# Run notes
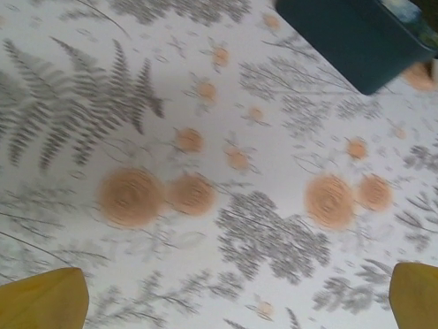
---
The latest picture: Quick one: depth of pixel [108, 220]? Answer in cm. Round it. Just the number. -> 22
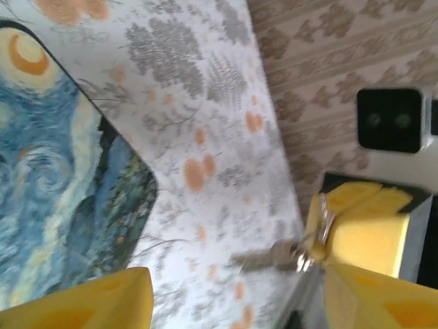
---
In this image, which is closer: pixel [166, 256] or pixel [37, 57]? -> pixel [37, 57]
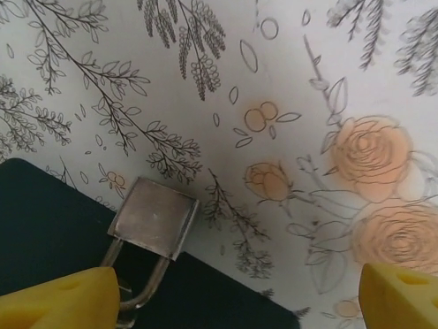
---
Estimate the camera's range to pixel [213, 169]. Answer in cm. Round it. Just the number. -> 14
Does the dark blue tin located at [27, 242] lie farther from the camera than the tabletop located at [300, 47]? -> Yep.
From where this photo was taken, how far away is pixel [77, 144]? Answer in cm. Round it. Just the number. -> 16
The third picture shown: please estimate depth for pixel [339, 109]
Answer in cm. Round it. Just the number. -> 11
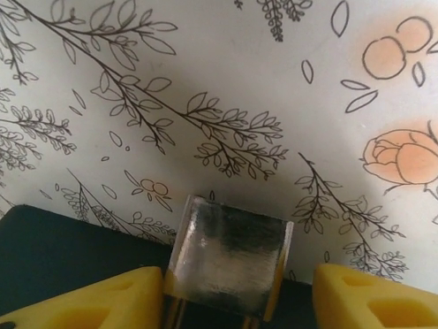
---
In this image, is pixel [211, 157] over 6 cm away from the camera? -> Yep.
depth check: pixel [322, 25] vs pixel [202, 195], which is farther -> pixel [202, 195]
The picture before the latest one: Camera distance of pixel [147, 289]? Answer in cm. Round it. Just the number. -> 13
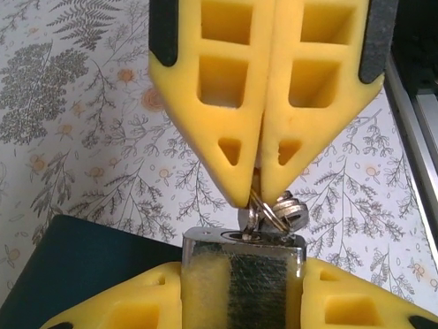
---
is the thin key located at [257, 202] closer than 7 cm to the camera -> Nope.
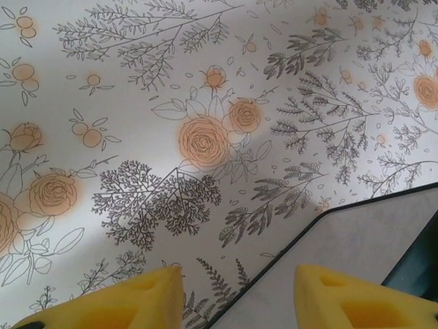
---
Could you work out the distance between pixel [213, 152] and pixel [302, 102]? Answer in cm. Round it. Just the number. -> 10
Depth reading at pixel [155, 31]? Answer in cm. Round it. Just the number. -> 27
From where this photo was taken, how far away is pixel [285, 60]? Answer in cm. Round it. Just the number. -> 30
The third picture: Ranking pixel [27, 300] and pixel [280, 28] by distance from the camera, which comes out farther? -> pixel [280, 28]
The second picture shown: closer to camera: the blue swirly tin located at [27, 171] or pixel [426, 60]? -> blue swirly tin located at [27, 171]
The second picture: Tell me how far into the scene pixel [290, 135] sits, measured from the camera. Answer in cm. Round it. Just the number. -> 75
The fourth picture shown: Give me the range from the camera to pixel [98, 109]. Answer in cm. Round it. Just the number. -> 9
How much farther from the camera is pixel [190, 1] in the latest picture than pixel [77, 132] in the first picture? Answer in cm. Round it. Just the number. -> 5
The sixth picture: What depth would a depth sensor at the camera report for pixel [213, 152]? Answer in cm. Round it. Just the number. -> 26
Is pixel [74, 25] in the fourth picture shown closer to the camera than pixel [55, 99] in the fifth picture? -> Yep.
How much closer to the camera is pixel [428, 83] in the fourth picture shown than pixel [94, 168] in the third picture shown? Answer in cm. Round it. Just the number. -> 9
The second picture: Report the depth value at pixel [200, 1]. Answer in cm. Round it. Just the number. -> 51
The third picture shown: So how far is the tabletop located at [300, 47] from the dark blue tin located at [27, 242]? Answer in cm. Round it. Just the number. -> 12
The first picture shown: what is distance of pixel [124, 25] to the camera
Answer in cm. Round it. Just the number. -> 27
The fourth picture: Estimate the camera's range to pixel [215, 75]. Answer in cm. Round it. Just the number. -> 8
